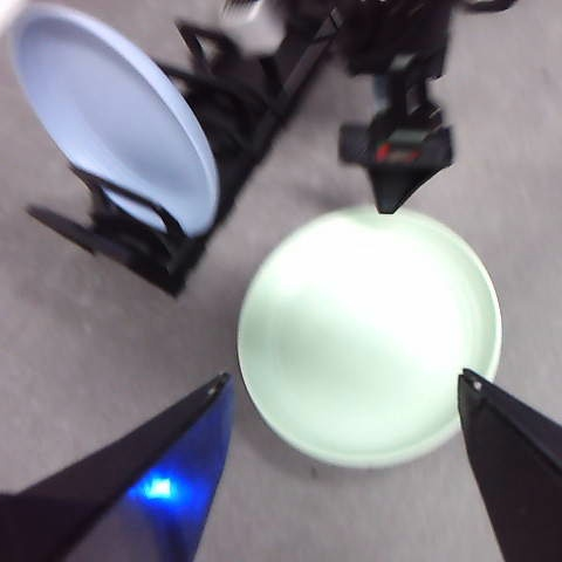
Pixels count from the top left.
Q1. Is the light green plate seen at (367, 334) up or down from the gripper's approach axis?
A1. down

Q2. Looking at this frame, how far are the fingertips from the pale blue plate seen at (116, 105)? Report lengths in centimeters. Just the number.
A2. 39

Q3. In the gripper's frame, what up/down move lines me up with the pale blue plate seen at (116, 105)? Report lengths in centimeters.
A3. up 5

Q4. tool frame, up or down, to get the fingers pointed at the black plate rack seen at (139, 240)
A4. down

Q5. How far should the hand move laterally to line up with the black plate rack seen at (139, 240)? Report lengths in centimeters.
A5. left 19

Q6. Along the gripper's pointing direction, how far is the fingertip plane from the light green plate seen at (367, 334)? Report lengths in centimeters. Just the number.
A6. 27

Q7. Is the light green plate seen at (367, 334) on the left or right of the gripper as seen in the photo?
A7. right

